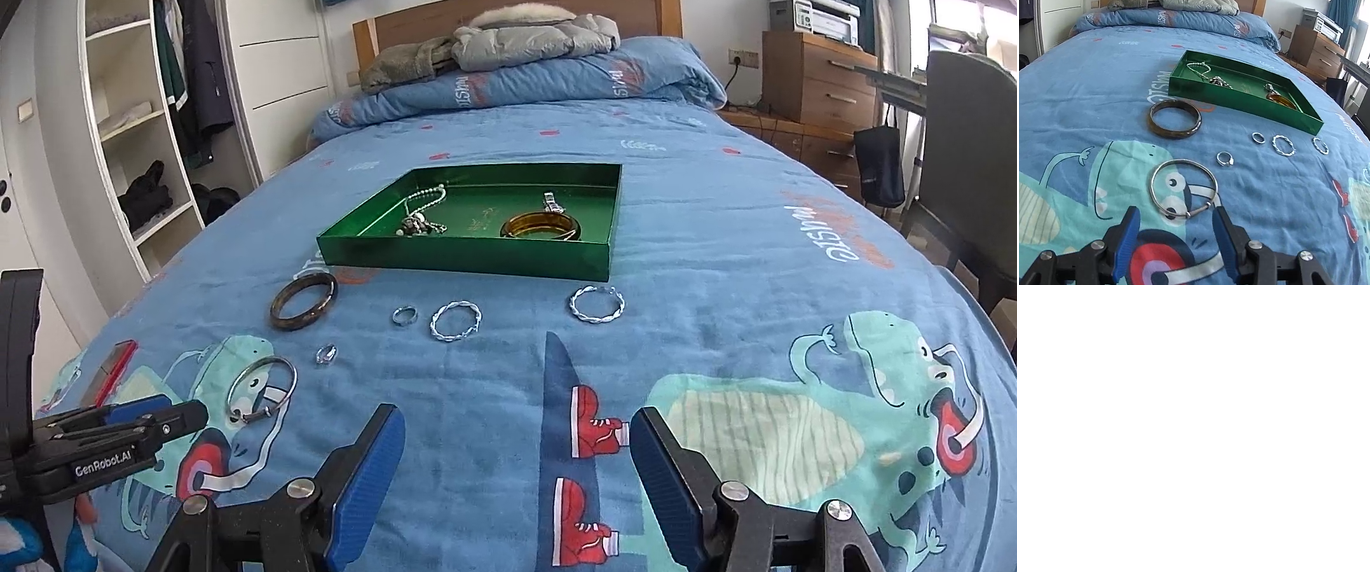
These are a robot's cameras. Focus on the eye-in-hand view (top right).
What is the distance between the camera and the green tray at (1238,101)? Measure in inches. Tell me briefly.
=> The depth is 11.5 inches.
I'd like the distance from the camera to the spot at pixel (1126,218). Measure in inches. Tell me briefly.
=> I'd estimate 3.7 inches.
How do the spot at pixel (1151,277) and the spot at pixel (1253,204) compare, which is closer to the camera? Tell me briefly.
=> It's the spot at pixel (1151,277).
